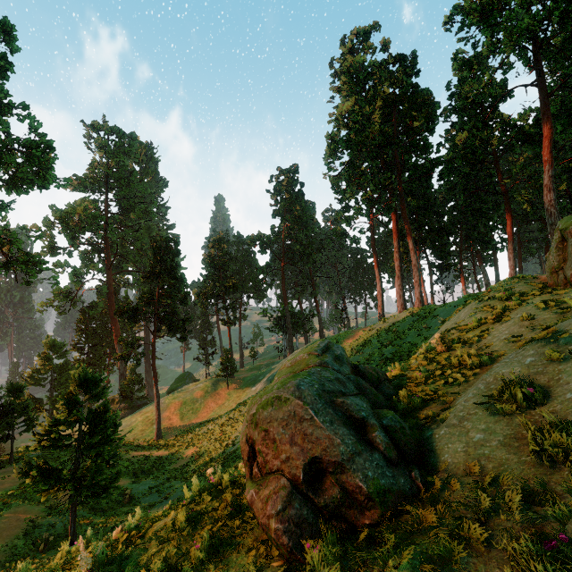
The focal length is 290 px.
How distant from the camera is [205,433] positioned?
29.4 m

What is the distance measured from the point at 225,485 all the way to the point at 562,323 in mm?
8308

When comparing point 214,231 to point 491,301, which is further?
point 214,231

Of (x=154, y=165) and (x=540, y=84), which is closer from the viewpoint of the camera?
(x=540, y=84)

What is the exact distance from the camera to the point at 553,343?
18.2ft

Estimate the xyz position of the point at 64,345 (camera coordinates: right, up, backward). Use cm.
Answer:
(-3413, -917, -4412)

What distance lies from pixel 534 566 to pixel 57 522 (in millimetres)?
23181

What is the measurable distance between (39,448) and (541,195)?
5905cm

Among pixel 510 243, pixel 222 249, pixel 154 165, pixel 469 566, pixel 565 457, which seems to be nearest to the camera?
pixel 469 566

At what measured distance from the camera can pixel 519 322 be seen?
8547mm

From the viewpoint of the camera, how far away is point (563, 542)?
8.62 ft

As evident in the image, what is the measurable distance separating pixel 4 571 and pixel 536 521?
20817 mm

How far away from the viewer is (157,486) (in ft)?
67.2

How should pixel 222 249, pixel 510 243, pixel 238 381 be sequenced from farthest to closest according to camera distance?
pixel 222 249, pixel 238 381, pixel 510 243

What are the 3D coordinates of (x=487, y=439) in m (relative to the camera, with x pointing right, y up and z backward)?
(3.20, -2.44, -4.55)

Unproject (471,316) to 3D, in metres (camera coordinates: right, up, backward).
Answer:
(7.92, -1.32, -12.22)

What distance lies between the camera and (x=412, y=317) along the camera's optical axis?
25984mm

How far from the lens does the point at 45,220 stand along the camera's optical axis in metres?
47.8

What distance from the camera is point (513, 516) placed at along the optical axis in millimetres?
3119

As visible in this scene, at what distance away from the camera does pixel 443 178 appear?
1208 inches

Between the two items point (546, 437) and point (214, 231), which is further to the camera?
point (214, 231)

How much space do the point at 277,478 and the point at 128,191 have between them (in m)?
65.0

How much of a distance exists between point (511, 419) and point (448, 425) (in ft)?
3.33
